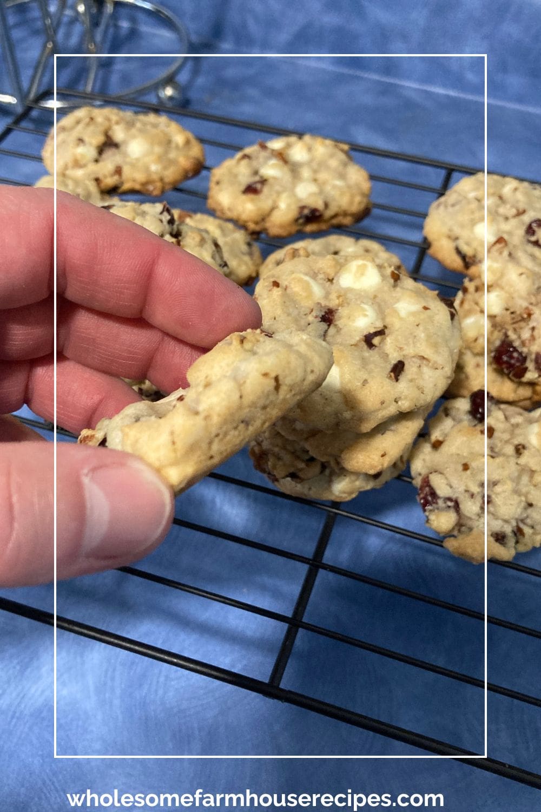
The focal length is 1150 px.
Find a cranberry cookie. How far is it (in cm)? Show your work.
Position in the image: (217, 405)
Opposite edges: (88, 444), (327, 347)
Apparent size = √((327 - 88)² + (444 - 347)²) = 258 px
Real size ≈ 5.2 cm
Depth = focal length × real size / apparent size = 1150 × 5.2 / 258 = 23.2 cm
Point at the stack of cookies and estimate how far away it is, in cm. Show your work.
Position in the image: (362, 370)
Opposite edges: (343, 499), (365, 241)
Apparent size = √((365 - 343)² + (499 - 241)²) = 259 px
Real size ≈ 6.9 cm
Depth = focal length × real size / apparent size = 1150 × 6.9 / 259 = 30.6 cm
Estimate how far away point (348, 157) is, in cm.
40.2
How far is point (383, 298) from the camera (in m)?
0.313
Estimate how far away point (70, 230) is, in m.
0.292
